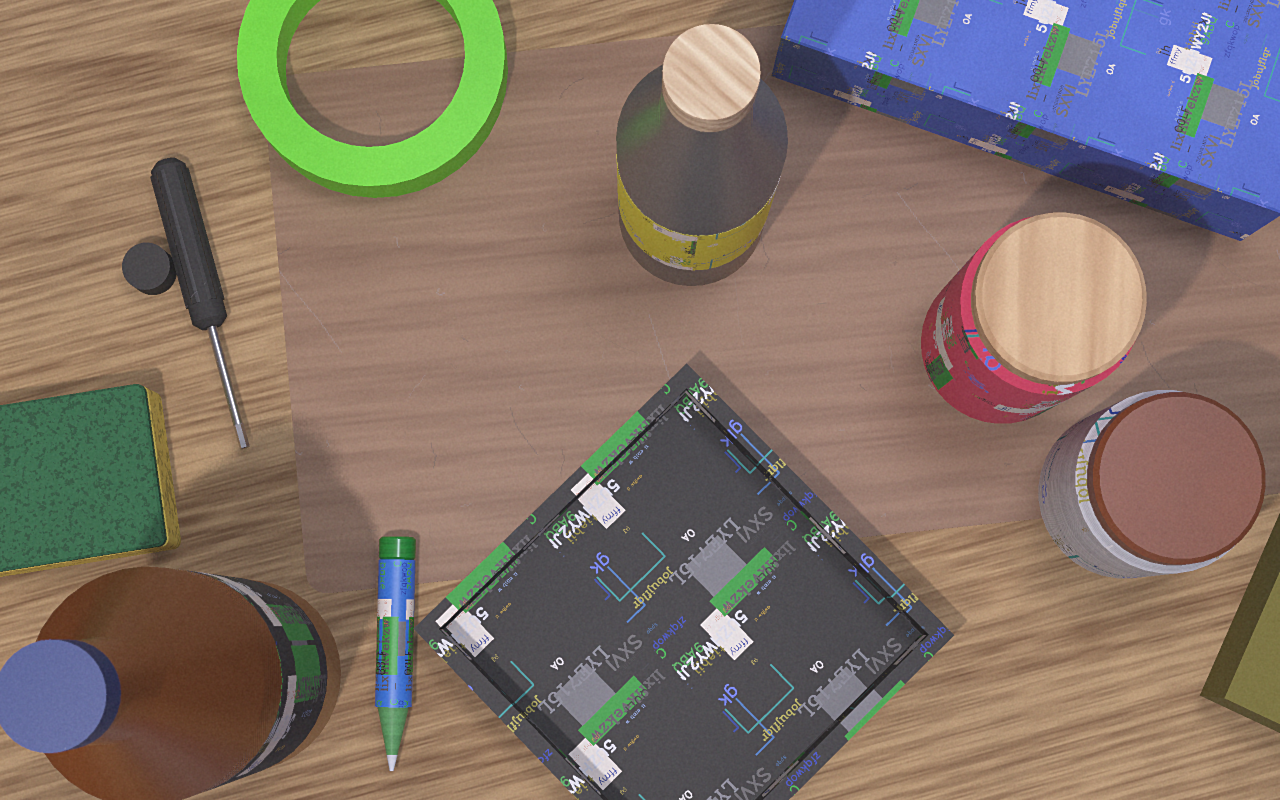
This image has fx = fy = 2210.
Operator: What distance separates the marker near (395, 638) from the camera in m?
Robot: 0.874 metres
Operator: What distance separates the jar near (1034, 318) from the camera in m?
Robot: 0.767 metres
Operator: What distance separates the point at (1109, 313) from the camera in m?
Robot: 0.767 metres
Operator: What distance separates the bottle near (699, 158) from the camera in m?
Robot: 0.728 metres
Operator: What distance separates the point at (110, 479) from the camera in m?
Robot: 0.862 metres
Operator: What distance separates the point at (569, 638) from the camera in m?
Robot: 0.886 metres
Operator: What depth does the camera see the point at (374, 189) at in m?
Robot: 0.891 metres
